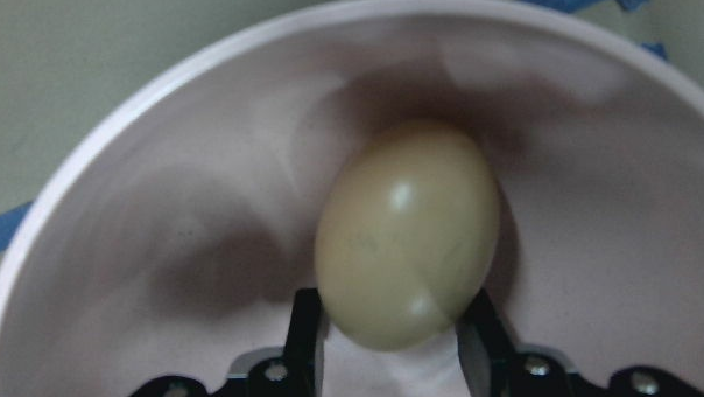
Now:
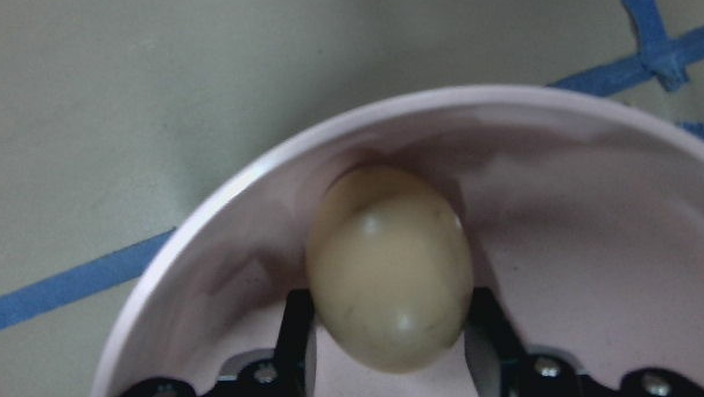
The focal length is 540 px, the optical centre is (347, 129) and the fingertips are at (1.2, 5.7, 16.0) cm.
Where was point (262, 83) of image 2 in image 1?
[189, 10]
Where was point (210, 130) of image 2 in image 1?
[134, 63]
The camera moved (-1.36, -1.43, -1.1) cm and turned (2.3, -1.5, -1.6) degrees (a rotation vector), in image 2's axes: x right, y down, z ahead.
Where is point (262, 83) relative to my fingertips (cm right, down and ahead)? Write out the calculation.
Match in image 1: (189, 10)
Lens distortion: small
Corrected for the turn = (189, 10) rotated by (-2.3, 1.5, 1.6) degrees = (208, 29)
Parallax in x = 208 - 262 = -54 px
Pixels from centre = 208 - 347 = -139 px
Depth = (focal length * move right - pixels from centre * move ahead) / parallax = (540 * (-1.36) - (-139) * (-1.1)) / (-54) = (-734.4 - 152.9) / (-54) = -887.3 / (-54) = 16.4 cm
Right of the camera = (x - centre x) * depth / focal length = (262 - 347) * 16.4 / 540 = -2.6 cm
Down from the camera = (y - centre y) * depth / focal length = (83 - 129) * 16.4 / 540 = -1.4 cm
Offset = (right, down, depth) - fingertips = (-2.6, -1.4, 16.4) - (1.2, 5.7, 16.0) = (-3.8, -7.1, 0.4) cm
Would closing now pinch that exact spot? no
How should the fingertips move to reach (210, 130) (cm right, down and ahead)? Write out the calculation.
Match in image 1: (134, 63)
Lens distortion: small
Corrected for the turn = (134, 63) rotated by (-2.3, 1.5, 1.6) degrees = (153, 80)
Parallax in x = 153 - 210 = -57 px
Pixels from centre = 153 - 347 = -194 px
Depth = (focal length * move right - pixels from centre * move ahead) / parallax = (540 * (-1.36) - (-194) * (-1.1)) / (-57) = (-734.4 - 213.4) / (-57) = -947.8 / (-57) = 16.6 cm
Right of the camera = (x - centre x) * depth / focal length = (210 - 347) * 16.6 / 540 = -4.2 cm
Down from the camera = (y - centre y) * depth / focal length = (130 - 129) * 16.6 / 540 = 0.0 cm
Offset = (right, down, depth) - fingertips = (-4.2, 0.0, 16.6) - (1.2, 5.7, 16.0) = (-5.4, -5.7, 0.6) cm
Would closing now pinch that exact spot? no
